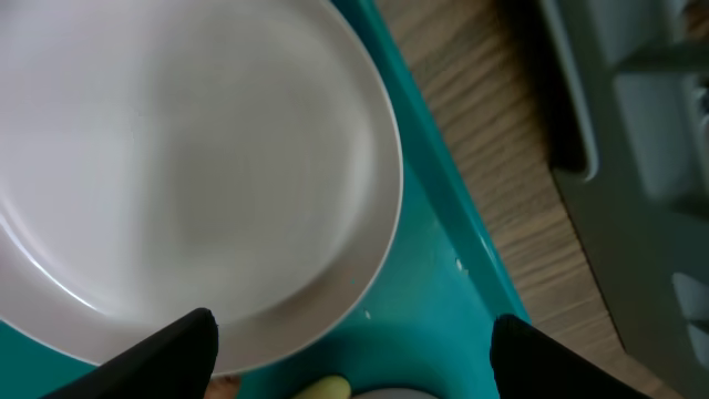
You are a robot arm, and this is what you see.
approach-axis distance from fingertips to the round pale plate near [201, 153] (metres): 0.075
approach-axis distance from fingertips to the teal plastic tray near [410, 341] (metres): 0.079
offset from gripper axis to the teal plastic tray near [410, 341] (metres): right by 0.032, then down by 0.091
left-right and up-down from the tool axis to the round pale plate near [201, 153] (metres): left by 0.065, then up by 0.023
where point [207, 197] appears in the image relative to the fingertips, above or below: above
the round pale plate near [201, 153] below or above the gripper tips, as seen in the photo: above
